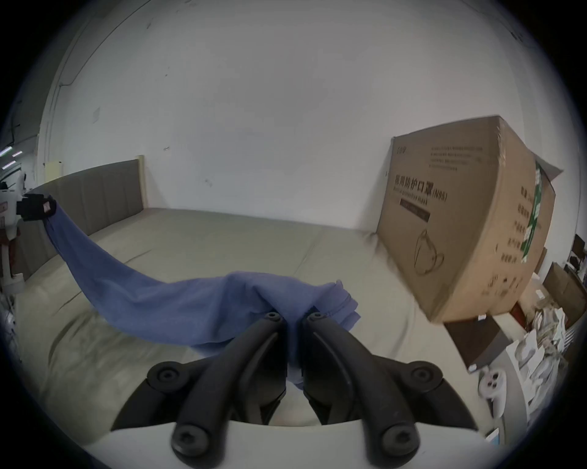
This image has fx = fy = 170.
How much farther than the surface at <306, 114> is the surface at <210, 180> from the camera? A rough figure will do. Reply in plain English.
Along the depth axis, the surface at <210, 180> lies beyond the surface at <306, 114> by 18 centimetres.
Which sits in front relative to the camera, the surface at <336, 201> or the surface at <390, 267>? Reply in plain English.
From the camera's viewpoint, the closer of the surface at <336, 201> and the surface at <390, 267> is the surface at <390, 267>.
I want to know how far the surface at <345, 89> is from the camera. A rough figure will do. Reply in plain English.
Looking through the camera, the surface at <345, 89> is about 60 centimetres away.
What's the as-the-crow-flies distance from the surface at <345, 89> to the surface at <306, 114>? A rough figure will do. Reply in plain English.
Straight-line distance, the surface at <345, 89> to the surface at <306, 114>: 23 centimetres.
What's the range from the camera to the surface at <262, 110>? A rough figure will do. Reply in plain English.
The distance from the camera to the surface at <262, 110> is 69 centimetres.
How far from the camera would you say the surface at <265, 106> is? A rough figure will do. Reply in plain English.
The distance from the camera to the surface at <265, 106> is 68 centimetres.
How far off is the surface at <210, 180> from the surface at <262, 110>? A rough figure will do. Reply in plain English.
The estimated distance from the surface at <210, 180> to the surface at <262, 110> is 46 centimetres.
